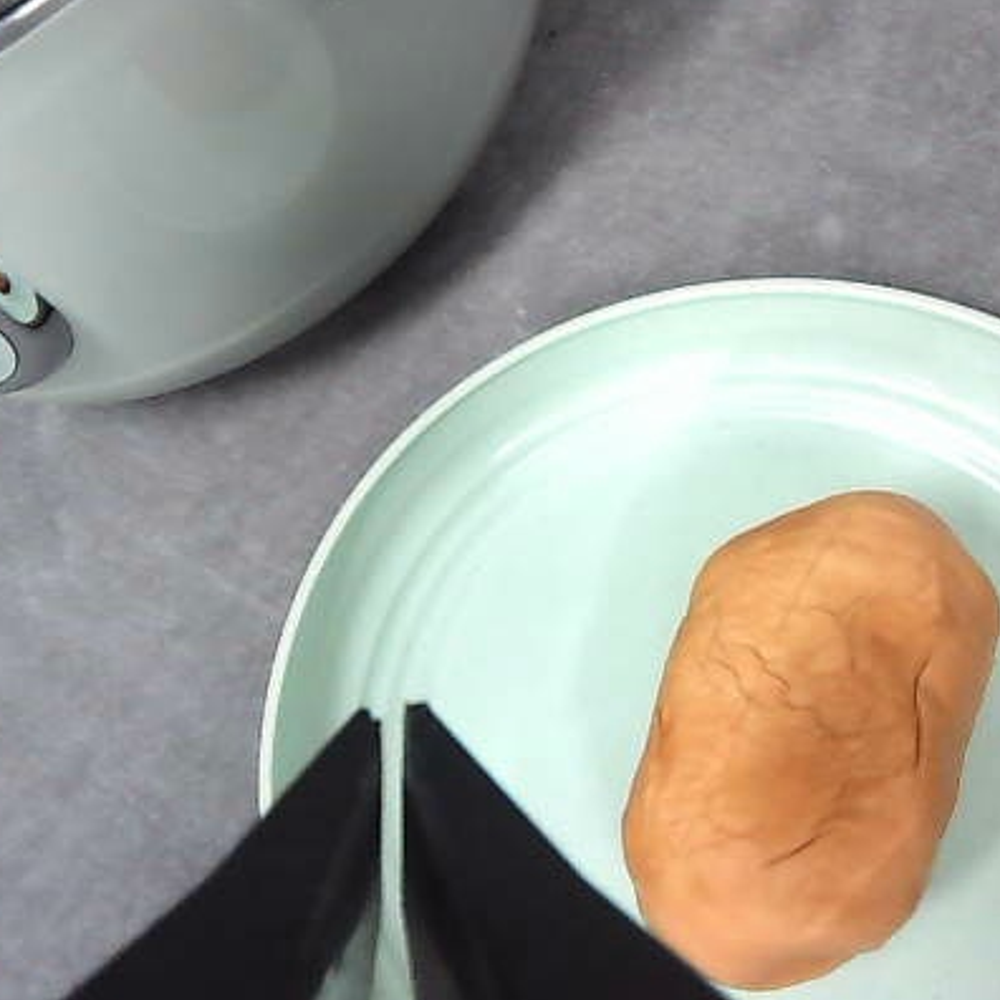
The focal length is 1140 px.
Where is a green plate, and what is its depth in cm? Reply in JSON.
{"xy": [503, 574], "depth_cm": 27.0}
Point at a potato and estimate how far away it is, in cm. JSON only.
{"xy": [796, 789], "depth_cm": 18.1}
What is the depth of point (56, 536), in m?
0.33
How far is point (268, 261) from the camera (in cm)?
26.9
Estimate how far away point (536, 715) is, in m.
0.26
